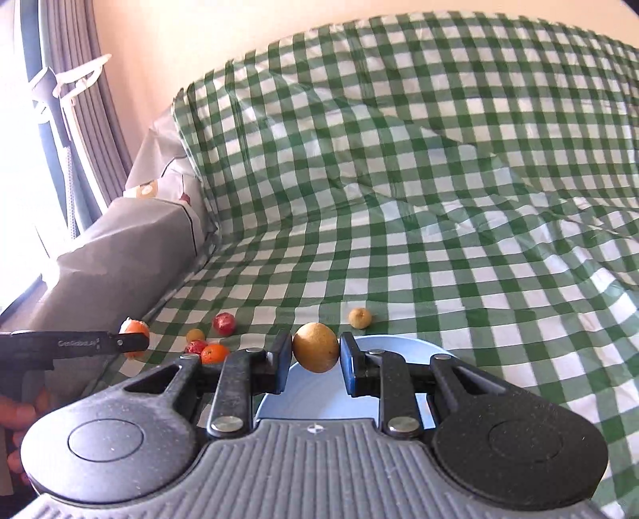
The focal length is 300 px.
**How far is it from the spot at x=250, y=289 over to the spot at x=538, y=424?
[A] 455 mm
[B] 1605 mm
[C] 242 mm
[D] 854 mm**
A

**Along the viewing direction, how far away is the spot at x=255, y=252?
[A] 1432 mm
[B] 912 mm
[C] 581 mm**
C

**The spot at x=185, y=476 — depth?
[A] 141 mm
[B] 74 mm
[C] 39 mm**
C

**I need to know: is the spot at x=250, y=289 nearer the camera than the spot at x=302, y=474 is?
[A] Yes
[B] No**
B

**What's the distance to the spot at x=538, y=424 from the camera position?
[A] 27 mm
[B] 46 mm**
B

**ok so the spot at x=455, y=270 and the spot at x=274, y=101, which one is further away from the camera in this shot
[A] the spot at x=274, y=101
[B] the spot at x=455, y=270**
A

